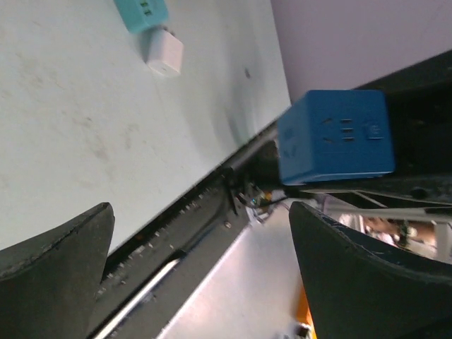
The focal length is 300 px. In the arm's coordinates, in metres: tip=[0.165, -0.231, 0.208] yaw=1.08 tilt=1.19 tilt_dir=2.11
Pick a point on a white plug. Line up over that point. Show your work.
White plug: at (164, 58)
Going straight down, the gripper lands at: (26, 195)
Offset right in the image ≈ 0.144 m
Offset up in the image ≈ 0.165 m
Image right, in the arm's axes = (cos(yaw), sin(yaw)) = (cos(1.08), sin(1.08)) = (0.471, 0.882)
Image up, in the arm's axes = (-sin(yaw), cos(yaw)) = (-0.882, 0.471)
Move = offset right × image right + offset up × image up = 0.144 × (0.471, 0.882) + 0.165 × (-0.882, 0.471) = (-0.078, 0.205) m
Goal = tip + move = (0.165, -0.231) + (-0.078, 0.205) = (0.087, -0.026) m
Length of the move = √((-0.078)² + 0.205²) = 0.219 m
Lined up to begin with (within 0.02 m)? 0.219 ≥ 0.02, so no
